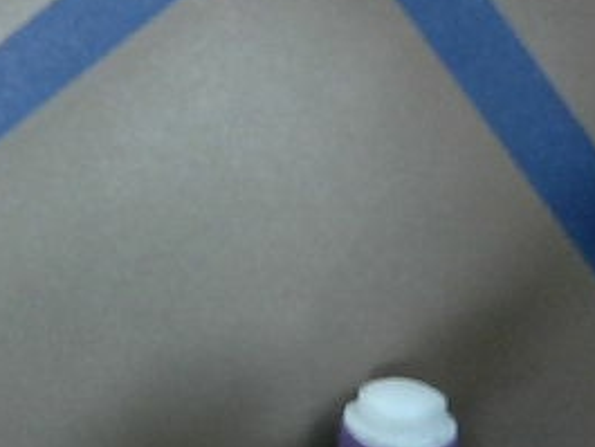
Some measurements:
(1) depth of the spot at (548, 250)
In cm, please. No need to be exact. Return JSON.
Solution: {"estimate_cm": 14}
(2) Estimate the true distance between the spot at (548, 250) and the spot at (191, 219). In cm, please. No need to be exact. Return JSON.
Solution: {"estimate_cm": 5}
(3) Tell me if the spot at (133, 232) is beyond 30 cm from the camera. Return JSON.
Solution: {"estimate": false}
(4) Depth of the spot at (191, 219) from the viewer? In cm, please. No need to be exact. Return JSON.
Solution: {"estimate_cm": 15}
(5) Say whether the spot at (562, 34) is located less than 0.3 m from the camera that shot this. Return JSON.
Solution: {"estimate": true}
